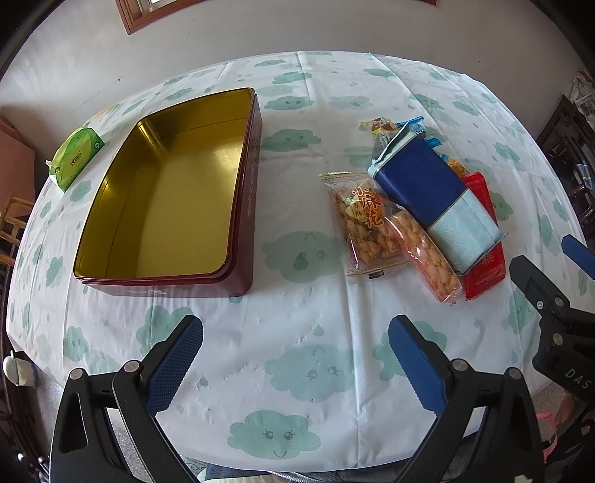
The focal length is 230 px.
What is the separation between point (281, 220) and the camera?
0.198 metres

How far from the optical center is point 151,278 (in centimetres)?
13.4

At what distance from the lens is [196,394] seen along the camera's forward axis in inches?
5.60

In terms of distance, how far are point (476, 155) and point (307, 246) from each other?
0.911ft

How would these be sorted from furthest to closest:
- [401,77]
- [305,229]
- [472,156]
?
[401,77]
[472,156]
[305,229]

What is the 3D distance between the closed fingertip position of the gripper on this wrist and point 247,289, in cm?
5.5

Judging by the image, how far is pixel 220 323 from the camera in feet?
0.543

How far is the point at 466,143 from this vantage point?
234 millimetres

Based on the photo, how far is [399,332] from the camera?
96 mm

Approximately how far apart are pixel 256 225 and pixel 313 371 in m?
0.129

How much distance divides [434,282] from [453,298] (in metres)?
0.018

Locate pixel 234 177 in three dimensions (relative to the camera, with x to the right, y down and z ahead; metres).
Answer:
(-0.065, -0.078, 0.224)

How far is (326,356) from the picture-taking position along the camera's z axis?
0.497 feet

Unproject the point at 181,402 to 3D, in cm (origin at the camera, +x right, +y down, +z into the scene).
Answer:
(-9.3, 12.2, 13.9)

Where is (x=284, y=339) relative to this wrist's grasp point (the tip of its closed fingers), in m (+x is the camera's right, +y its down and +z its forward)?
(-0.008, 0.029, 0.028)

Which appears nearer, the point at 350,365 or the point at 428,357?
the point at 428,357

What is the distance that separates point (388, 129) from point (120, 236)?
32.6cm

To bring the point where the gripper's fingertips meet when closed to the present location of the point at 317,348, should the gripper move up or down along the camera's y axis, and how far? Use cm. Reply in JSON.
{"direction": "down", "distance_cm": 3.4}

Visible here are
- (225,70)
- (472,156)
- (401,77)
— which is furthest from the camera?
(225,70)

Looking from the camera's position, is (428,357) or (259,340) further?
(259,340)

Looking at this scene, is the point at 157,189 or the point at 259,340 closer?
the point at 259,340

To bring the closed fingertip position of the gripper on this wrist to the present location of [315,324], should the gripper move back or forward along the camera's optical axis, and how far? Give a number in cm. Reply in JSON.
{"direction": "forward", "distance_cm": 3.1}

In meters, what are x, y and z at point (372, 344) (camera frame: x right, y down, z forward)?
(0.056, 0.068, 0.152)

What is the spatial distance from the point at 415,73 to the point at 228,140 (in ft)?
1.431

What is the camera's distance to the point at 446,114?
265 mm

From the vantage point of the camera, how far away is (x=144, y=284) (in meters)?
0.138
